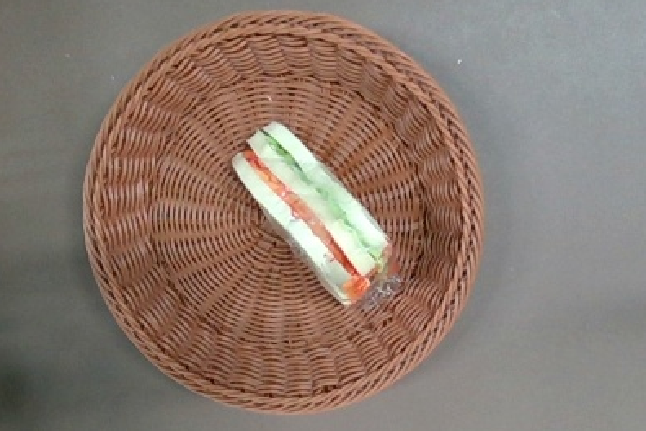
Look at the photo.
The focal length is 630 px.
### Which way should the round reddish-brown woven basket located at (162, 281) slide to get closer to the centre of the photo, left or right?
Right

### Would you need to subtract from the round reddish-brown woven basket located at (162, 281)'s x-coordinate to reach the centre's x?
No

